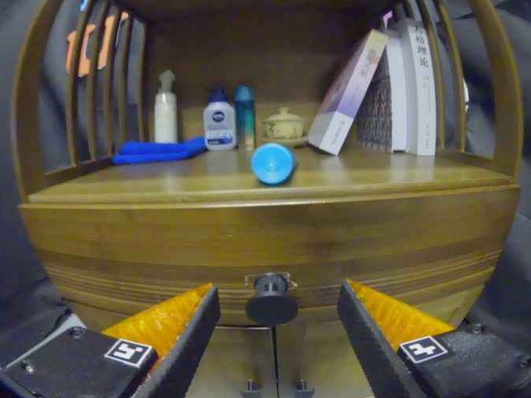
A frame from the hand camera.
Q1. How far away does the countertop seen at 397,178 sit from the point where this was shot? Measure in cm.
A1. 20.6 cm

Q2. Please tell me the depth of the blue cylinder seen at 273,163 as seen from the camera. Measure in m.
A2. 0.189 m

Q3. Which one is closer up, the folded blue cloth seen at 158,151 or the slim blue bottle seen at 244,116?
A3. the folded blue cloth

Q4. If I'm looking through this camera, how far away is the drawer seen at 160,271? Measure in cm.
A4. 18.7 cm

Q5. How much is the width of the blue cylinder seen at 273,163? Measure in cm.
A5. 3.3 cm

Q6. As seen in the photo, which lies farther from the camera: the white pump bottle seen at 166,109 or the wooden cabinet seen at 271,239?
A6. the white pump bottle

